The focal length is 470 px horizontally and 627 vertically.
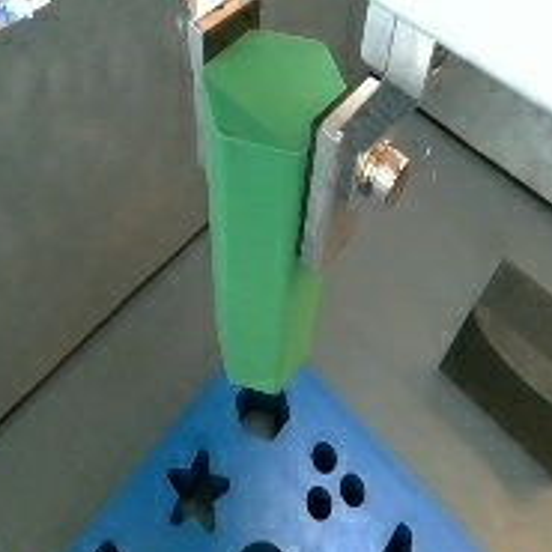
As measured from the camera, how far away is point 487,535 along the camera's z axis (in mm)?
385

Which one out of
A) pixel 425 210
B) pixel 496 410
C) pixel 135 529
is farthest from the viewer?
pixel 425 210

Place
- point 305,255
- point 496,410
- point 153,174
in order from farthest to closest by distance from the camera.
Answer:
1. point 153,174
2. point 496,410
3. point 305,255

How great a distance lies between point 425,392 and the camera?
0.441 meters

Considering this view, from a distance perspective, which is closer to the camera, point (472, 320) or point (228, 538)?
point (228, 538)

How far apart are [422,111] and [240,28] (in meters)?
0.546

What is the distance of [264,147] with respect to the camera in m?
0.120

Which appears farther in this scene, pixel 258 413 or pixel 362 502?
pixel 258 413

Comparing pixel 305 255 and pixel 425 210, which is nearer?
pixel 305 255

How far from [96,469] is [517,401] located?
35.6 cm

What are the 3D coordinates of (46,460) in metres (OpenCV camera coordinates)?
(-0.194, 0.117, 0.378)

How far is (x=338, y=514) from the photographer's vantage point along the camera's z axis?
333 mm

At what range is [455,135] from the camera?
619 millimetres

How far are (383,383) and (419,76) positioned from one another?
14.39 inches

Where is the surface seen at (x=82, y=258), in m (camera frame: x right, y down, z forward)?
(-0.181, -0.013, 0.423)

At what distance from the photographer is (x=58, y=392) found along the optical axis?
40.7cm

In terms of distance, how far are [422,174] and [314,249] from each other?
48.3 centimetres

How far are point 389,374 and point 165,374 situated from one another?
8.24 inches

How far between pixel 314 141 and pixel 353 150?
1.0cm

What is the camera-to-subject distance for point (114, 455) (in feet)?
1.265

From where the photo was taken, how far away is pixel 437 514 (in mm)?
339

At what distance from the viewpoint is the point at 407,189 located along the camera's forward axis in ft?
1.856

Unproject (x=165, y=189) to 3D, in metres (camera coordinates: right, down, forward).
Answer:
(-0.113, -0.066, 0.474)
